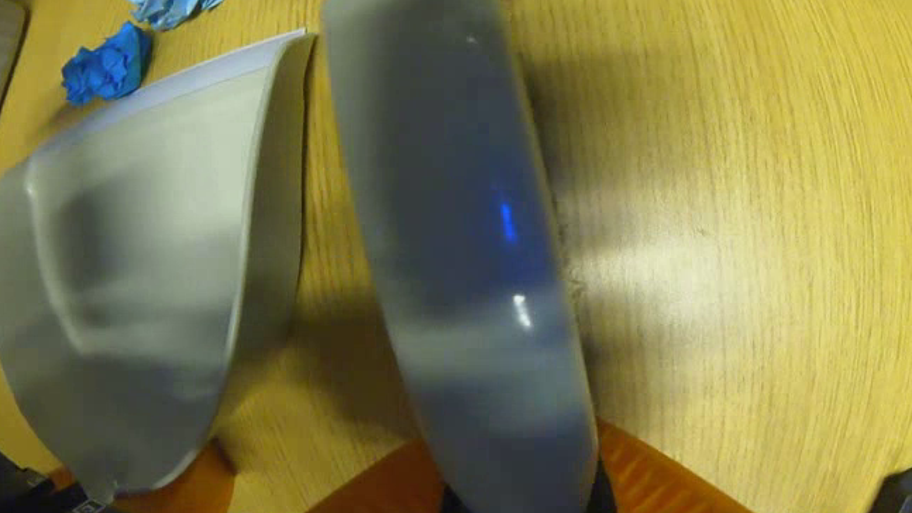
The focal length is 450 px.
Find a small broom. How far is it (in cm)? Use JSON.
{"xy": [456, 219], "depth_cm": 8.0}
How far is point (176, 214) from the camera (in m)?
0.132
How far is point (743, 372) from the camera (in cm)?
13.1
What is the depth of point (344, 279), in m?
0.135
